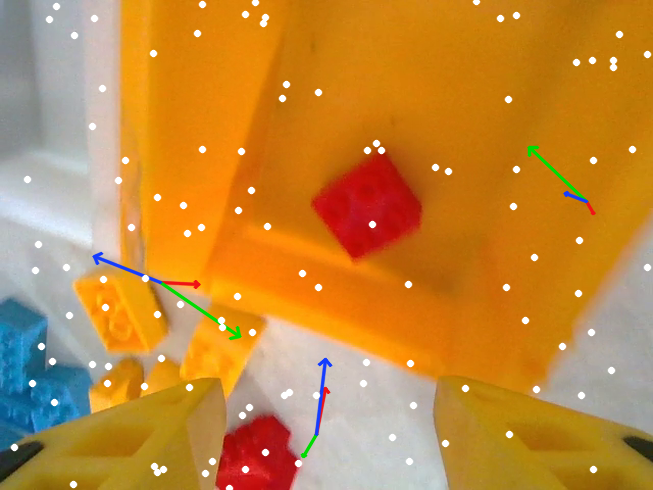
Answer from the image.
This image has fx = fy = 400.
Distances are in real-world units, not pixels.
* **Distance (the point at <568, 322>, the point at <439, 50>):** 10.1 cm.
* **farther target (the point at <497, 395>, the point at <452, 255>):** The point at <452, 255>.
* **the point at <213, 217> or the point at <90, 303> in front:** The point at <213, 217>.
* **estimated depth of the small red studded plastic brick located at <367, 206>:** 15.1 cm.
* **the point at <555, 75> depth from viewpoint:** 13.4 cm.
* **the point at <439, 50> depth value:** 14.1 cm.
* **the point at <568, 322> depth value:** 9.1 cm.
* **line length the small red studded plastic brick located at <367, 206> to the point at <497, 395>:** 8.7 cm.
